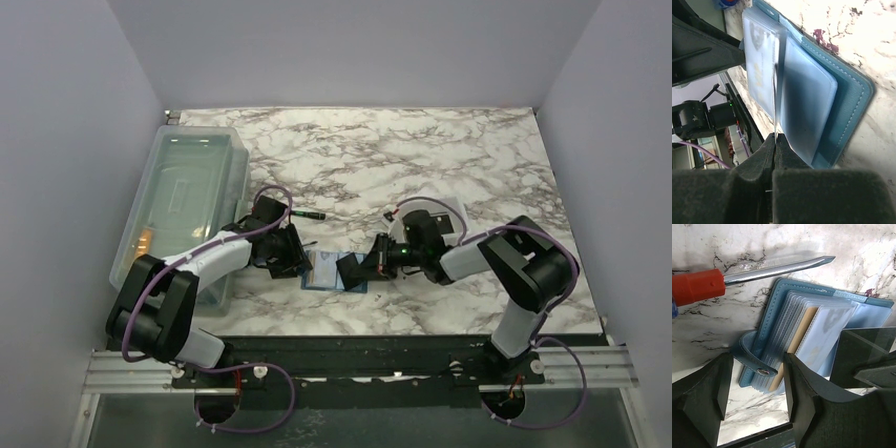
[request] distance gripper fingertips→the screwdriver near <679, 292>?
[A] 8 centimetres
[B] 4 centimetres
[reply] [A]
